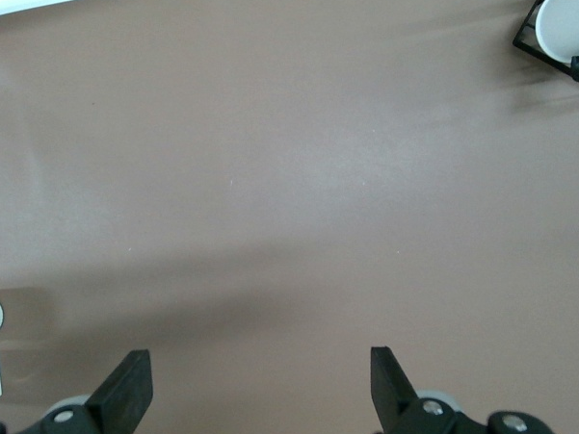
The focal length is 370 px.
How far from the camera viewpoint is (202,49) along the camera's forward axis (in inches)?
21.48

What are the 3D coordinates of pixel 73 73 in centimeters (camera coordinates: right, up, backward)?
(-32.5, 21.6, -55.6)

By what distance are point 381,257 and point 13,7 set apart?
657mm

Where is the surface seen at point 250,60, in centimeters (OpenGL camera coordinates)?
(-5.8, 23.0, -54.3)

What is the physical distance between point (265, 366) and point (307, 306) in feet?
0.371

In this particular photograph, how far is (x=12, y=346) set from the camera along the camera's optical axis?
22.75 inches

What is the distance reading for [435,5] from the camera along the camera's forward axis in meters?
0.528

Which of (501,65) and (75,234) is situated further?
(75,234)

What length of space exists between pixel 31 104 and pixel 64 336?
1.184 feet

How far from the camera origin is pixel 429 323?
0.550 metres

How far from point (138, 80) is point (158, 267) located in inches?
11.09

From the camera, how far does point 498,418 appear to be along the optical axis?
0.326 ft

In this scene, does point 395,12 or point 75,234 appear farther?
point 75,234

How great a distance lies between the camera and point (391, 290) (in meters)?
0.550

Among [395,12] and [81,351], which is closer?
[395,12]

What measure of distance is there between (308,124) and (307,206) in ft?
0.392

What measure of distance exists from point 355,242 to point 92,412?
46.6 cm

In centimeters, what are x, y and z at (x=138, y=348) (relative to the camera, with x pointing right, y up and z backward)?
(-23.3, -20.4, -57.0)

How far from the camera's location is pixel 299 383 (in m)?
0.563

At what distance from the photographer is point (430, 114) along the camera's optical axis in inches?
21.12

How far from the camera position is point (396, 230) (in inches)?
21.50
